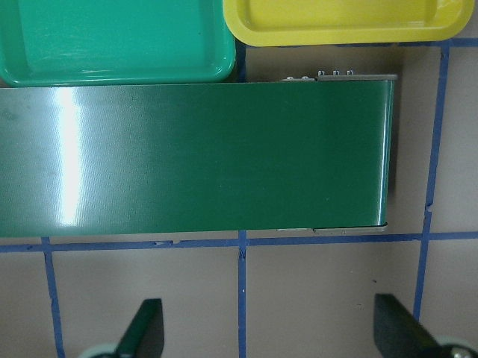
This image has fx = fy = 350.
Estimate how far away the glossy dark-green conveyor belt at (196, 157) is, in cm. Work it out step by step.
Physical size ≈ 14.6 cm
Opposite edges: (194, 84), (198, 230)
Size in the image = √((198 − 194)² + (230 − 84)²) = 146 px
Distance from the camera = focal length × physical size ÷ size in the image = 350 × 14.6 ÷ 146 = 35.0 cm
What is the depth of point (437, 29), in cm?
36.3
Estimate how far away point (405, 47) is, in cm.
39.6
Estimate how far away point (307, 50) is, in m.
0.39
